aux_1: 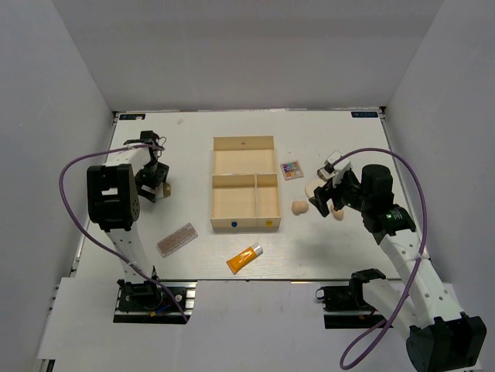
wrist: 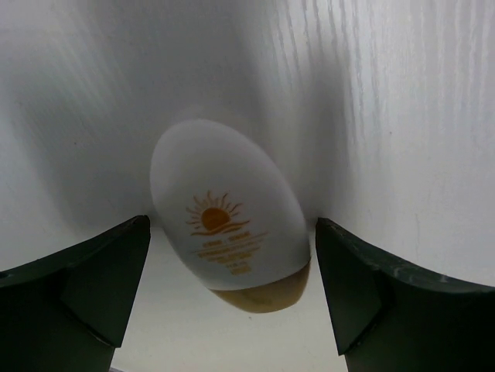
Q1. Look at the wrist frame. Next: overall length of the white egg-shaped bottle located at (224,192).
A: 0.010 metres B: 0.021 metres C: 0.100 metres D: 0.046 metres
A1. C

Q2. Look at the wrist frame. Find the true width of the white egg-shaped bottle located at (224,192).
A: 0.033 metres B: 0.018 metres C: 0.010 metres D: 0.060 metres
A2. D

